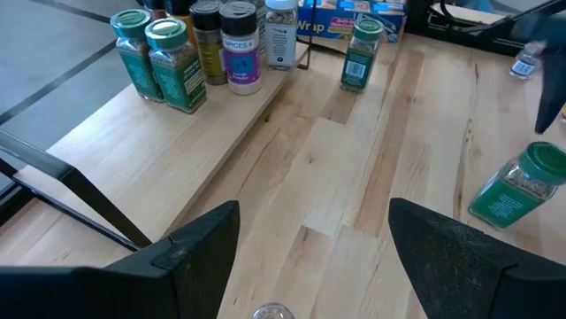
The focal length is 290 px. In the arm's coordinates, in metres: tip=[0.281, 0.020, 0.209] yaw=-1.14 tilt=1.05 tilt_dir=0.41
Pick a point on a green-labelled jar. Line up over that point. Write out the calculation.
Green-labelled jar: at (523, 185)
Spot straight below the gripper: below the picture
Error right in the picture ≈ 0.234 m
Error up in the picture ≈ 0.108 m
Picture right, in the arm's axes = (cos(yaw), sin(yaw)) = (cos(-1.14), sin(-1.14)) = (0.418, -0.909)
Picture up, in the arm's axes = (-sin(yaw), cos(yaw)) = (0.909, 0.418)
Move = error right × picture right + error up × picture up = 0.234 × (0.418, -0.909) + 0.108 × (0.909, 0.418) = (0.196, -0.168) m
New position = tip + move = (0.281, 0.020) + (0.196, -0.168) = (0.477, -0.148) m
Distance to move = √(0.196² + (-0.168)²) = 0.258 m
Lined up to begin with (within 0.02 m)? 0.258 ≥ 0.02, so no
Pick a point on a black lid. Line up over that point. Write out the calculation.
Black lid: at (239, 17)
Spot straight below the gripper: below the picture
Error right in the picture ≈ -0.060 m
Error up in the picture ≈ 0.279 m
Picture right, in the arm's axes = (cos(yaw), sin(yaw)) = (cos(-1.14), sin(-1.14)) = (0.418, -0.909)
Picture up, in the arm's axes = (-sin(yaw), cos(yaw)) = (0.909, 0.418)
Move = error right × picture right + error up × picture up = -0.060 × (0.418, -0.909) + 0.279 × (0.909, 0.418) = (0.229, 0.171) m
New position = tip + move = (0.281, 0.020) + (0.229, 0.171) = (0.510, 0.191) m
Distance to move = √(0.229² + 0.171²) = 0.286 m
Lined up to begin with (within 0.02 m)? 0.286 ≥ 0.02, so no
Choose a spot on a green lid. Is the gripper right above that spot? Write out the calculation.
Green lid: at (165, 30)
Spot straight below the gripper: below the picture
Error right in the picture ≈ -0.138 m
Error up in the picture ≈ 0.255 m
Picture right, in the arm's axes = (cos(yaw), sin(yaw)) = (cos(-1.14), sin(-1.14)) = (0.418, -0.909)
Picture up, in the arm's axes = (-sin(yaw), cos(yaw)) = (0.909, 0.418)
Move = error right × picture right + error up × picture up = -0.138 × (0.418, -0.909) + 0.255 × (0.909, 0.418) = (0.174, 0.232) m
New position = tip + move = (0.281, 0.020) + (0.174, 0.232) = (0.455, 0.252) m
Distance to move = √(0.174² + 0.232²) = 0.290 m
Lined up (within 0.02 m)? 0.290 ≥ 0.02, so no
